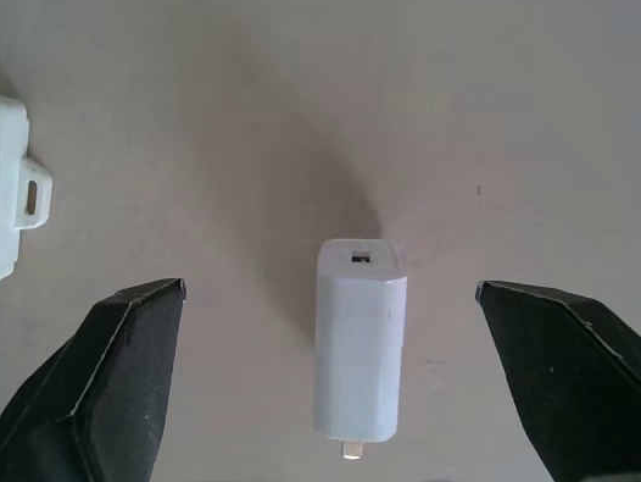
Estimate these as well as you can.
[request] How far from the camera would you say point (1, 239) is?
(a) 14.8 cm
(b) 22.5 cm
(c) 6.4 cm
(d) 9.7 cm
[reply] a
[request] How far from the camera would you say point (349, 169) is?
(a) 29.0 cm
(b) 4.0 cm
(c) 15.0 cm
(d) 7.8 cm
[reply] c
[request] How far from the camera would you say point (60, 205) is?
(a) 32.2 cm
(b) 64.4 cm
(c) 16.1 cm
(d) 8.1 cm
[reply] c
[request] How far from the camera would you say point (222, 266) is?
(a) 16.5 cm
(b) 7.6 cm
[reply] a
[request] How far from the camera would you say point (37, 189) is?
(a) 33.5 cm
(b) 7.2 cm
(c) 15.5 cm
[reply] c
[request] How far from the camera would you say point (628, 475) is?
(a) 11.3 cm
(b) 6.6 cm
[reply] b
